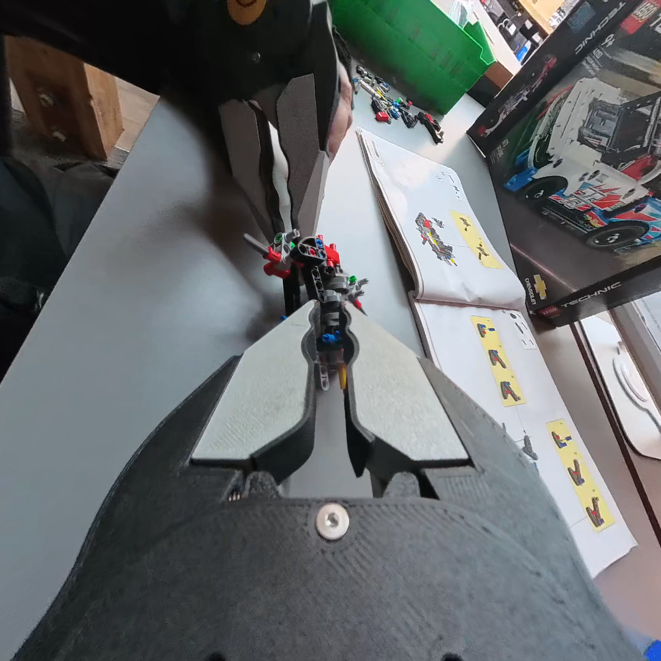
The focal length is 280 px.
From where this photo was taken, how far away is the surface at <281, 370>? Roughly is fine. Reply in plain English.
I'd say 9 cm.
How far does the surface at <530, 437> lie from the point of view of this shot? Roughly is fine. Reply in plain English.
Its depth is about 27 cm.
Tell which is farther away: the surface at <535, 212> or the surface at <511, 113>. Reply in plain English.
That's the surface at <511, 113>.
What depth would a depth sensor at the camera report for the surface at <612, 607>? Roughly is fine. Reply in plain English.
Roughly 24 cm.
